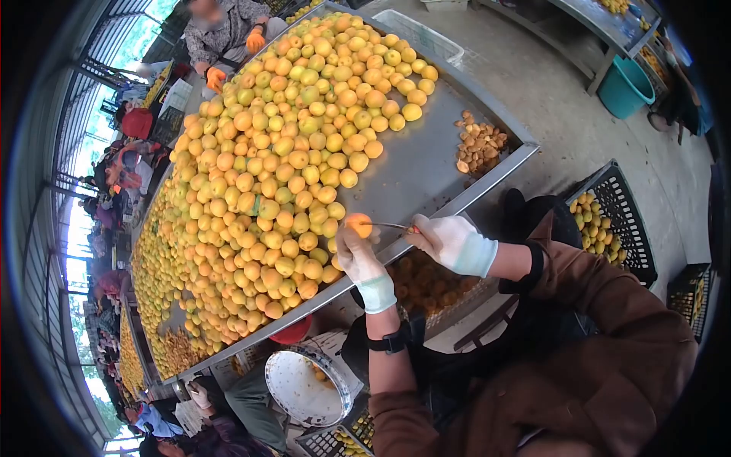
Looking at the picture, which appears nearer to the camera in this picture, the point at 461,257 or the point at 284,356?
the point at 461,257

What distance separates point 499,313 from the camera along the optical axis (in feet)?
2.261

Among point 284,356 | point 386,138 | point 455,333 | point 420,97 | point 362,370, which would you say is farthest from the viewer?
point 455,333

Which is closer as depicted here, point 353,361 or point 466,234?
point 466,234

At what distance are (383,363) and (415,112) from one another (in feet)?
1.680

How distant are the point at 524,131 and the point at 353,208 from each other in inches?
16.24

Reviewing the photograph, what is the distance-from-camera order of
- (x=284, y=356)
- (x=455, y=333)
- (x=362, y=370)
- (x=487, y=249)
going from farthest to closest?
(x=455, y=333)
(x=284, y=356)
(x=362, y=370)
(x=487, y=249)

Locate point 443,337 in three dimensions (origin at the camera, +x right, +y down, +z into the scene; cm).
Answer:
(27.9, 45.8, 77.9)

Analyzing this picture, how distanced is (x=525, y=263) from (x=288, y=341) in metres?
0.932

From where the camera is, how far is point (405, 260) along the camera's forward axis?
75.1 centimetres

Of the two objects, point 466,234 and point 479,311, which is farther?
point 479,311

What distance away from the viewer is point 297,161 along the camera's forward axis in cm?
49.1

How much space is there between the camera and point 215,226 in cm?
47.8

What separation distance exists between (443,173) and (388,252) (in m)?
0.200

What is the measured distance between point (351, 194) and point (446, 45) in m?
0.675

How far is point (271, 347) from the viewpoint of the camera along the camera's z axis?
90.2cm

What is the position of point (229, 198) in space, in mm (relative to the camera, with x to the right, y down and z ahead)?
(-320, -42, 462)

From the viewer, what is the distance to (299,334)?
0.847m

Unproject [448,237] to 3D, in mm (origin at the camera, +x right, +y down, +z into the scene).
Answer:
(108, 29, 312)

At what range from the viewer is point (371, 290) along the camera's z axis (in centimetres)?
34.0

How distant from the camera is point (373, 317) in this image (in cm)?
34.6

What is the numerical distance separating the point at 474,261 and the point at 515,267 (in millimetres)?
68

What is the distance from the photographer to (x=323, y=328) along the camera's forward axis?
2.995 feet
